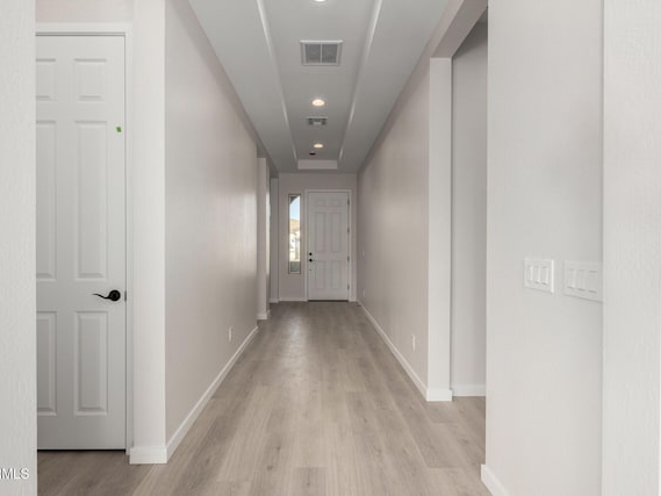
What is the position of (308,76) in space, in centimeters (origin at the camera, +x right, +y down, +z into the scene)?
(-21, -160, 396)

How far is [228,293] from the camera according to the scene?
12.6 ft

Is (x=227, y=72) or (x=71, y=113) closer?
(x=71, y=113)

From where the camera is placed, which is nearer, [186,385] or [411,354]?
[186,385]

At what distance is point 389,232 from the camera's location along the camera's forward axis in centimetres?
492

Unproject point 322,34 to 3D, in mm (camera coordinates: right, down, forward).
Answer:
(-63, -1602, 3187)

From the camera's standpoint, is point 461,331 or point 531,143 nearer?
point 531,143

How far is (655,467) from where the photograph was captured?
91cm

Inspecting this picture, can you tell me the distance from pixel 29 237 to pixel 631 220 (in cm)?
136

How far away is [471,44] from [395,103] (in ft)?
4.18

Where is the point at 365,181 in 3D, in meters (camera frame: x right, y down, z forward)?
(0.60, -1.16, 7.45)

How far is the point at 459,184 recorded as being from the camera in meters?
3.22

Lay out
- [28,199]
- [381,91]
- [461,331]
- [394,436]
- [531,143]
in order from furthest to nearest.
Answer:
[381,91], [461,331], [394,436], [531,143], [28,199]

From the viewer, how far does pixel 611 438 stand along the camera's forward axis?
1040 millimetres

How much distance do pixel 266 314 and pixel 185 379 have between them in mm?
4113

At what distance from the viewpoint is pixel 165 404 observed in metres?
2.20

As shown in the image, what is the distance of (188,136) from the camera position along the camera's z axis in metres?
2.60

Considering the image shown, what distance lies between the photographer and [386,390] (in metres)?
3.34

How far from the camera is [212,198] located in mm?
3211

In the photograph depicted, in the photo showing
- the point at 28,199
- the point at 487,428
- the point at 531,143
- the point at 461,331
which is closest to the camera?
the point at 28,199

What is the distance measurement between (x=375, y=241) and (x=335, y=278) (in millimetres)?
2824

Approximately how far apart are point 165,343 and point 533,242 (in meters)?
1.80

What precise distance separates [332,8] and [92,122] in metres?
1.70
